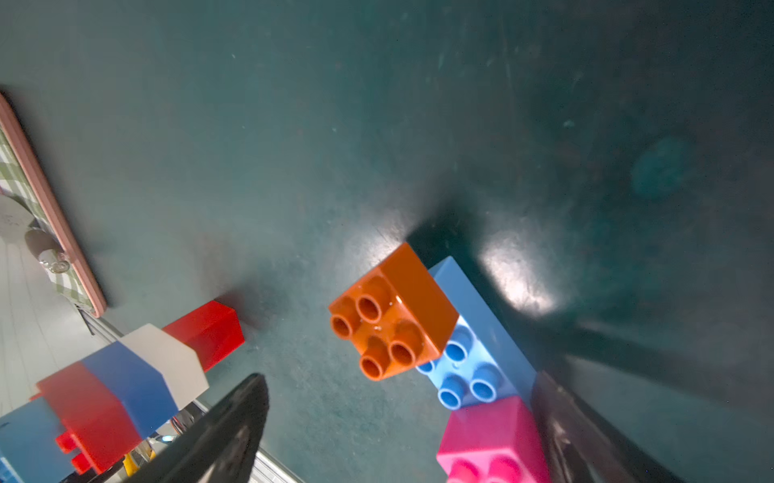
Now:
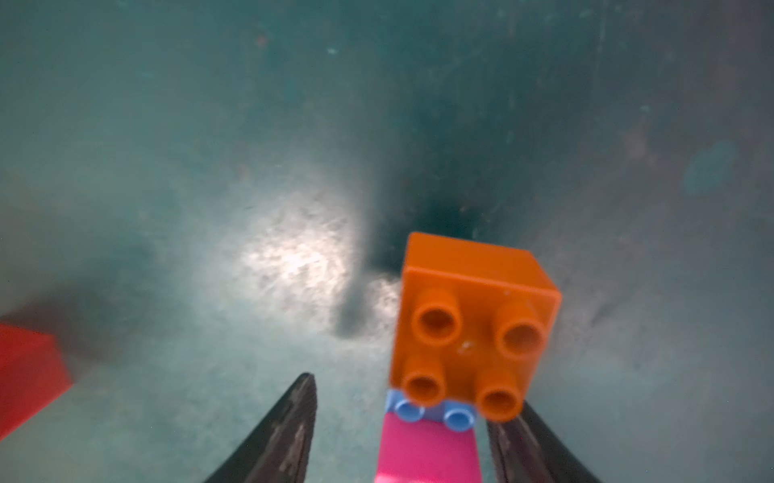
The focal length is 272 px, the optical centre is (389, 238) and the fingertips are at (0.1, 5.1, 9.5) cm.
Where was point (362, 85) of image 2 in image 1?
[354, 146]
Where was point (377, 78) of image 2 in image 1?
[361, 140]
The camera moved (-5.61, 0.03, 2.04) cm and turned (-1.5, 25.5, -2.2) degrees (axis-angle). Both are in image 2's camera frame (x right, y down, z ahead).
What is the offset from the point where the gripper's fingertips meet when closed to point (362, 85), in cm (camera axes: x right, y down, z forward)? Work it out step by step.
Same point in image 1: (354, 146)
Lens distortion: small
With the camera's turn undone = (354, 146) rotated by (1.5, -25.5, 2.2) degrees = (217, 117)
Disparity in x = 217 - 362 = -145 px
Pixels from centre = 217 - 389 = -172 px
Depth = (focal length * move right - pixels from centre * move ahead) / disparity = (272 * (-5.61) - (-172) * 2.04) / (-145) = (-1525.92 - (-350.88)) / (-145) = -1175.04 / (-145) = 8.1 cm
Right of the camera: about -0.8 cm
Down from the camera: about -4.3 cm
Offset = (right, down, depth) - fingertips = (-0.8, -4.3, 8.1) - (0.1, 5.1, 9.5) = (-0.9, -9.4, -1.4) cm
Would closing now pinch that exact spot? no
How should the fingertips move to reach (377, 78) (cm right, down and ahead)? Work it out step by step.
Same point in image 1: (361, 140)
Lens distortion: small
With the camera's turn undone = (361, 140) rotated by (1.5, -25.5, 2.2) degrees = (227, 111)
Disparity in x = 227 - 377 = -150 px
Pixels from centre = 227 - 389 = -162 px
Depth = (focal length * move right - pixels from centre * move ahead) / disparity = (272 * (-5.61) - (-162) * 2.04) / (-150) = (-1525.92 - (-330.48)) / (-150) = -1195.44 / (-150) = 8.0 cm
Right of the camera: about -0.4 cm
Down from the camera: about -4.4 cm
Offset = (right, down, depth) - fingertips = (-0.4, -4.4, 8.0) - (0.1, 5.1, 9.5) = (-0.5, -9.5, -1.5) cm
Would closing now pinch that exact spot? no
